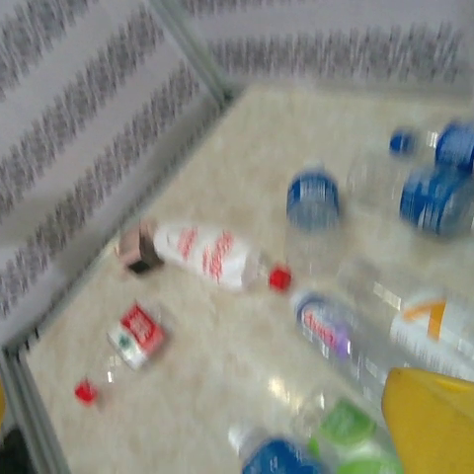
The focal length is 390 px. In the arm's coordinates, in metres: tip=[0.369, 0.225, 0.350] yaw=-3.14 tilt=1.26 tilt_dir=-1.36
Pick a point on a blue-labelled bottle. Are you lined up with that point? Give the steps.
Blue-labelled bottle: pixel (264, 453)
Spot straight below the gripper: below the image
Error right in the image: about -0.102 m
Error up in the image: about 0.055 m
Image right, in the arm's axes = (cos(yaw), sin(yaw)) = (cos(-3.14), sin(-3.14)) = (-1.000, -0.002)
Image up, in the arm's axes = (-sin(yaw), cos(yaw)) = (0.002, -1.000)
Move = error right * image right + error up * image up = -0.102 * (-1.000, -0.002) + 0.055 * (0.002, -1.000) = (0.102, -0.055) m
Goal = tip + move = (0.369, 0.225) + (0.102, -0.055) = (0.471, 0.170) m
Length of the move = sqrt(0.102^2 + (-0.055)^2) = 0.116 m
Lined up (within 0.02 m)? 0.116 >= 0.02, so no
